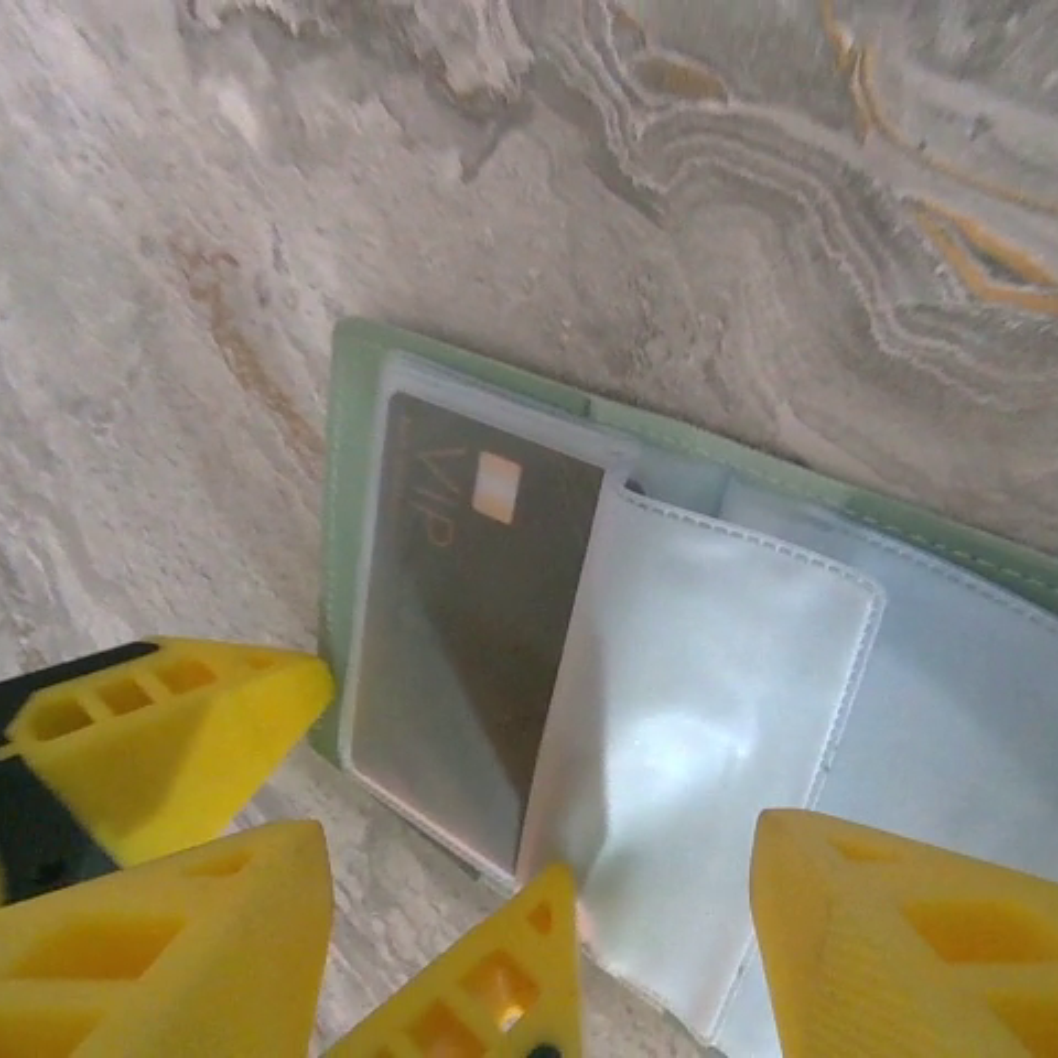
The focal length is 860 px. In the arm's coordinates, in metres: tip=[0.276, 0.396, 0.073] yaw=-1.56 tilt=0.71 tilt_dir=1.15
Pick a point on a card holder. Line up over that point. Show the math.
Card holder: at (717, 644)
Going straight down, the gripper lands at: (723, 726)
Offset right in the picture ≈ -0.001 m
Offset up in the picture ≈ 0.012 m
Picture right, in the arm's axes = (cos(yaw), sin(yaw)) = (cos(-1.56), sin(-1.56)) = (0.011, -1.000)
Picture up, in the arm's axes = (-sin(yaw), cos(yaw)) = (1.000, 0.011)
Move = offset right × picture right + offset up × picture up = -0.001 × (0.011, -1.000) + 0.012 × (1.000, 0.011) = (0.012, 0.001) m
New position = tip + move = (0.276, 0.396) + (0.012, 0.001) = (0.288, 0.397) m
Length of the move = √(0.012² + 0.001²) = 0.012 m
Lined up before the move (within 0.02 m)? 0.012 < 0.02, so yes
